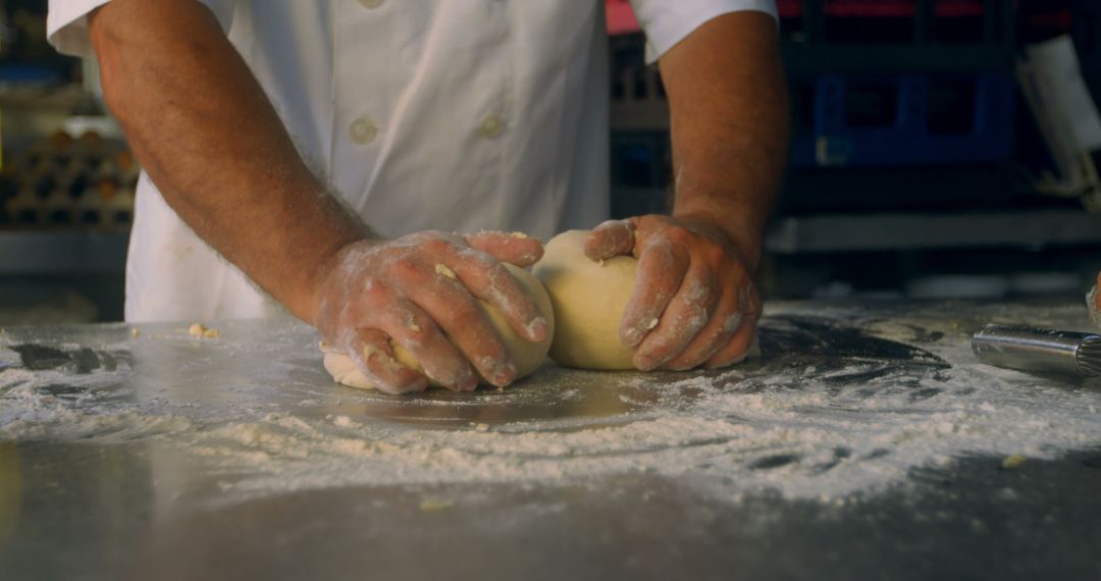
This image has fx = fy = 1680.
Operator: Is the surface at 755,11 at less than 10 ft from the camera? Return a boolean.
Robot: True
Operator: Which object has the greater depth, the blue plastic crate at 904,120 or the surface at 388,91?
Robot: The blue plastic crate at 904,120
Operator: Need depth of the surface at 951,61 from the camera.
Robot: 9.3 ft
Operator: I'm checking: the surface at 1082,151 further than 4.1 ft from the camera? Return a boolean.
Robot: True
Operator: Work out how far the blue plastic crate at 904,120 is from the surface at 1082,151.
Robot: 1.1 ft
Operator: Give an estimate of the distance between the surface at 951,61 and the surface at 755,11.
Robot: 2.6 ft
